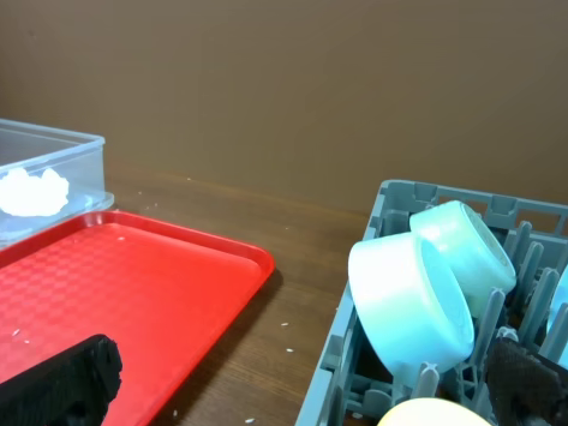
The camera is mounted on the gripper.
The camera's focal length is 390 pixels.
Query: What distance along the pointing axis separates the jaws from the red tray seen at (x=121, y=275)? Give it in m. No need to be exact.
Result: 0.30
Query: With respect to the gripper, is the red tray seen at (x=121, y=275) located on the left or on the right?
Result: left
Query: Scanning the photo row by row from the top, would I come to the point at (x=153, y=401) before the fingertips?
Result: no
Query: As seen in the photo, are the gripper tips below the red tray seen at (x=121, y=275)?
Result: yes
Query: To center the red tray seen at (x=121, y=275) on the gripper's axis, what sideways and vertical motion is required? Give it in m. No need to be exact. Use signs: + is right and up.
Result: (-0.21, -0.18)
